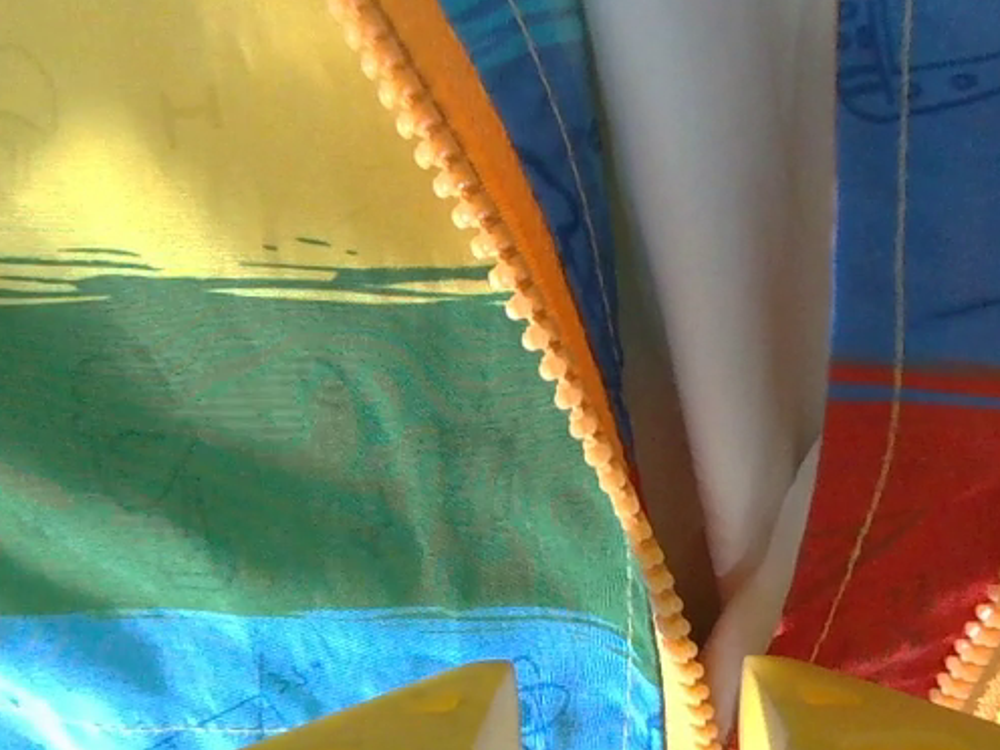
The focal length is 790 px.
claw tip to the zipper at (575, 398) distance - 3.7 centimeters
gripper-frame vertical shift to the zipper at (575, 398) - up by 3.5 centimeters
